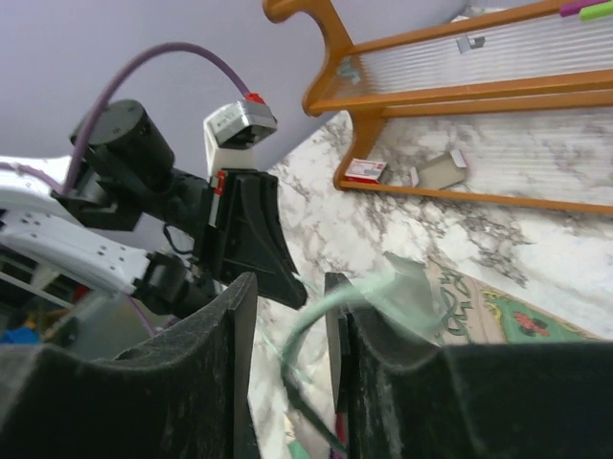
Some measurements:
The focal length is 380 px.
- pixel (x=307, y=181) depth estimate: 0.74 metres
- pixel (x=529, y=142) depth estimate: 0.51 metres
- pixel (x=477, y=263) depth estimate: 0.46 metres
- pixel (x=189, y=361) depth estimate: 0.07 metres
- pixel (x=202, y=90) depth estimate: 0.74 metres
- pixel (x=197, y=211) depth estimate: 0.34 metres
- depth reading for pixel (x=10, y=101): 0.63 metres
